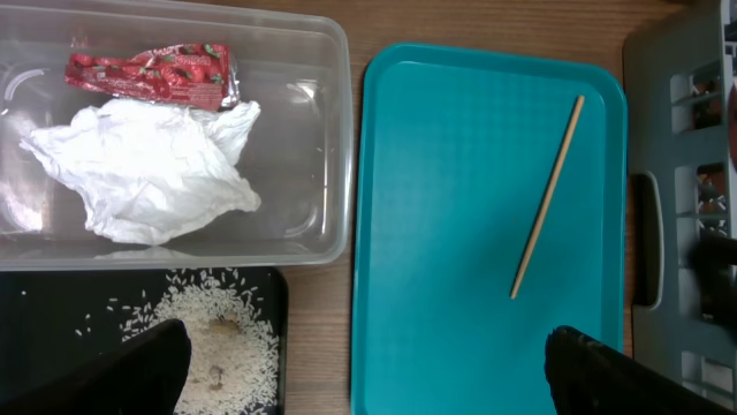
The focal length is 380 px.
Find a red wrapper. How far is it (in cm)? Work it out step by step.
Pixel: (180, 74)
Edges: (65, 77), (233, 77)
Size in pixels = 233 - 65 = 168 px
True size ~ 13.3 cm
Depth = focal length * true size / size in pixels = 380 * 13.3 / 168 = 30.1 cm
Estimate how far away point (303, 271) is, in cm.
37.5
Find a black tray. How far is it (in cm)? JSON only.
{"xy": [44, 349], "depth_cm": 33.3}
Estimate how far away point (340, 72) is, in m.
0.282
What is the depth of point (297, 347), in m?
0.372
